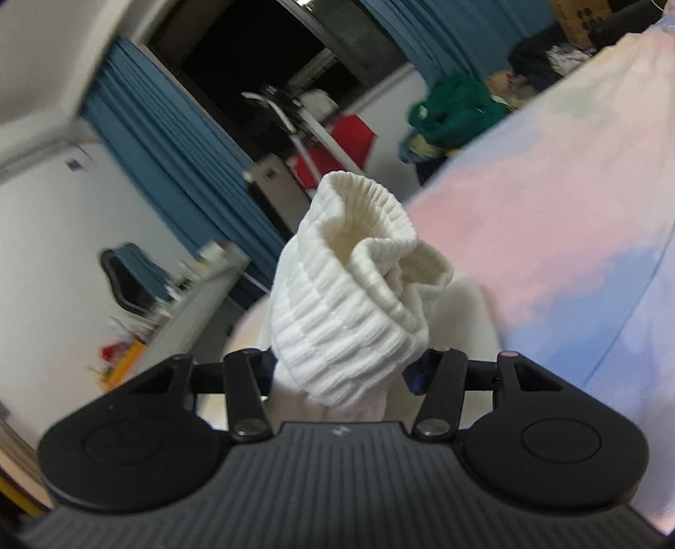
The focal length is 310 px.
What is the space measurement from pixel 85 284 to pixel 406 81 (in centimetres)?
222.3

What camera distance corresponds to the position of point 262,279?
7.394 feet

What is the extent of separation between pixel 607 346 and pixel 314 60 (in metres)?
2.097

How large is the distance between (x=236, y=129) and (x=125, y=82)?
100.9 centimetres

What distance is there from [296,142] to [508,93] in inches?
38.68

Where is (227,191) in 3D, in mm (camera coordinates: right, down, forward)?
(-799, -506, 1981)

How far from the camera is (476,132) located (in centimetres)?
109.4

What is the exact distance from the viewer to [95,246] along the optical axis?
5.143 feet

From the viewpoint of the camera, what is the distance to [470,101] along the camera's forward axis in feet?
3.824

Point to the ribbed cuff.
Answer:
(350, 287)

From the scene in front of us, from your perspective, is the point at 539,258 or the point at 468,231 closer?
the point at 539,258

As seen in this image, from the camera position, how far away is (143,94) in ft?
5.396

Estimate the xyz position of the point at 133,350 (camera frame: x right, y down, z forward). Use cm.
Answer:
(-99.0, 38.9, 119.0)

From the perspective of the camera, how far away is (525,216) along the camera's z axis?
1.071 feet

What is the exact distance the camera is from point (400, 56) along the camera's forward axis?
154.8cm

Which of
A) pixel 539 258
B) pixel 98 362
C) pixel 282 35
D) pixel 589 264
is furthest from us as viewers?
pixel 282 35

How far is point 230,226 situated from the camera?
6.911 feet

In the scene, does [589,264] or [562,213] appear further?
[562,213]
